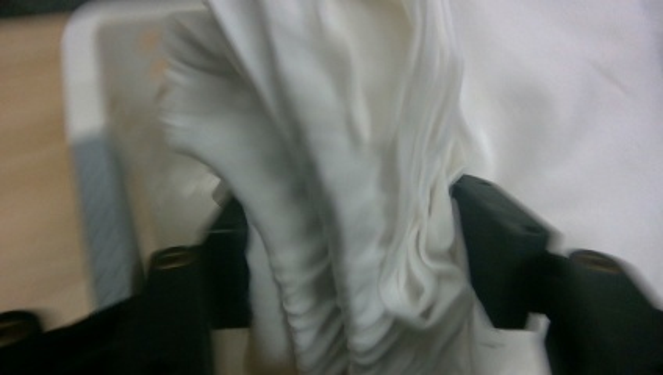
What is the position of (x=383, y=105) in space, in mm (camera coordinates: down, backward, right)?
(-24, -99, 15)

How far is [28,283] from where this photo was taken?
15.6cm

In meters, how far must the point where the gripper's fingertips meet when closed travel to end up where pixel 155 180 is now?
0.125

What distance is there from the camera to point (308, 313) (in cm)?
9.6

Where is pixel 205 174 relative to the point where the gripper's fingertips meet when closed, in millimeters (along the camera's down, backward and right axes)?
(-15, -76, -80)

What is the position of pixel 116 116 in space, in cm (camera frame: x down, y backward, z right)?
(-2.6, -12.3, -7.8)

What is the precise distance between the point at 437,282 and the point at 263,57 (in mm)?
79

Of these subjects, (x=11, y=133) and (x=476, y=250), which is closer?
(x=476, y=250)

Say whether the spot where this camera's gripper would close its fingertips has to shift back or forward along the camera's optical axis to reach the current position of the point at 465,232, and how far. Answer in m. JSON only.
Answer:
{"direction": "back", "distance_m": 0.020}

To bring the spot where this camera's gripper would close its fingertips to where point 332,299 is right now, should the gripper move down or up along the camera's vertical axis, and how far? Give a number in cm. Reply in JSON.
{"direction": "down", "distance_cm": 2.5}

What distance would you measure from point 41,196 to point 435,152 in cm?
19.9

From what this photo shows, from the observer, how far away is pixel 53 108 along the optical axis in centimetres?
20.5

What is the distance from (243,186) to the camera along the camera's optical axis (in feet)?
0.310

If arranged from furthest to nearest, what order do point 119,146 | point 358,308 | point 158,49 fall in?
point 158,49, point 119,146, point 358,308

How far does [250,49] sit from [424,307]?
0.086 meters

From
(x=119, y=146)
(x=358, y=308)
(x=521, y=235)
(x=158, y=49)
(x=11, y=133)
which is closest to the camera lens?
(x=521, y=235)

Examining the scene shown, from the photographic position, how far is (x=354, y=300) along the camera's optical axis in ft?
0.309

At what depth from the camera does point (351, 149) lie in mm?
94

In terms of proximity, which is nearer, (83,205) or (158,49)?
(83,205)

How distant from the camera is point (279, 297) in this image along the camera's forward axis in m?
0.097

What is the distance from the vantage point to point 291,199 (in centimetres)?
9.6

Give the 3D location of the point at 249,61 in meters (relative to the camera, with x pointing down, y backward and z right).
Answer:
(-0.033, -0.088, -0.021)

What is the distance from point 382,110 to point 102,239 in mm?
88

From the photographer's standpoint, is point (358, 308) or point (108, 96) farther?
point (108, 96)

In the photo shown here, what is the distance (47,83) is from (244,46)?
20.3 cm

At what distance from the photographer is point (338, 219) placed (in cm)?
9.3
